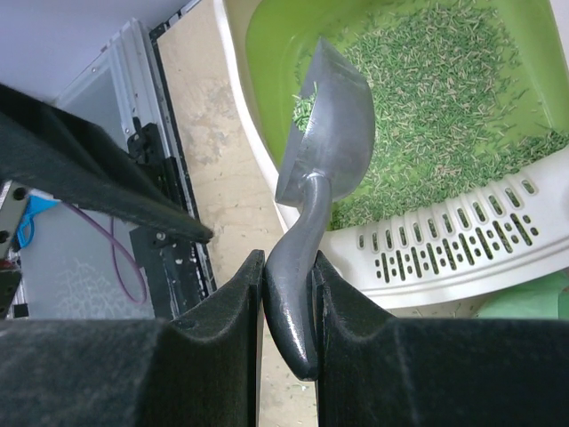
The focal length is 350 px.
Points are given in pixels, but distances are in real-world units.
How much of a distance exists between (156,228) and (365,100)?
0.121 metres

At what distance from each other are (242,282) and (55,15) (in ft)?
2.182

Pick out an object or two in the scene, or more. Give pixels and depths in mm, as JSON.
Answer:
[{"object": "metal scoop", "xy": [333, 151], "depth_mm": 166}, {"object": "litter box", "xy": [462, 241], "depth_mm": 271}]

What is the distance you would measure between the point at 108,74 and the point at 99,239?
30.8 centimetres

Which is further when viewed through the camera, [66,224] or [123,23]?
[66,224]

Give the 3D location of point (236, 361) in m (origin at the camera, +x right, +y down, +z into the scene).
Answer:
(-0.012, 0.031, 0.076)

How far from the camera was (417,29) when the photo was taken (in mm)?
370

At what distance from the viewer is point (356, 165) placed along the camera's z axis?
17.6 centimetres

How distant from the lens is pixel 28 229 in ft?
2.471

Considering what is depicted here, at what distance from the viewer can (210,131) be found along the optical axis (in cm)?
52.2

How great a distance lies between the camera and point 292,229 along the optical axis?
140 mm

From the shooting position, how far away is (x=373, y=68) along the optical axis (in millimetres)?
392

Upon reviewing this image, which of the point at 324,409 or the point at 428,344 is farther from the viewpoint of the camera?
the point at 324,409

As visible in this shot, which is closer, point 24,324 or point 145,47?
point 24,324

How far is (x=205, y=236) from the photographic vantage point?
129mm

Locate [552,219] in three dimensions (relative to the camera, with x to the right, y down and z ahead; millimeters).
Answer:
(181, 1, 238)

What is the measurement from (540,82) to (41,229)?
88.7 cm

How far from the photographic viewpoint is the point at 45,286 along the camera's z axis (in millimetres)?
726
